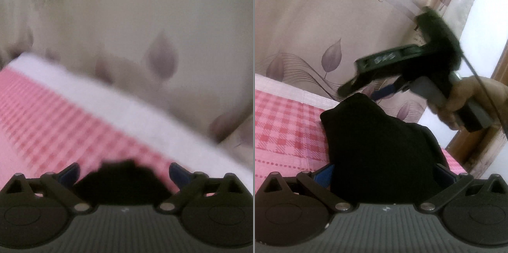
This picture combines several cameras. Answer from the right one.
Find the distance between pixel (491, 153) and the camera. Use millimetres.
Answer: 960 millimetres
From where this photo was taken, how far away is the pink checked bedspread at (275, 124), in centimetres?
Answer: 17.2 centimetres
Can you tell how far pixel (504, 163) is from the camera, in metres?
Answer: 0.991 metres
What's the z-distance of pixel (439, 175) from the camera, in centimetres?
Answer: 11.5 centimetres
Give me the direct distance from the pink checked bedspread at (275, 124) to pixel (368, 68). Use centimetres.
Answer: 16.3 centimetres
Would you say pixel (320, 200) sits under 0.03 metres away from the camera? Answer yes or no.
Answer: no
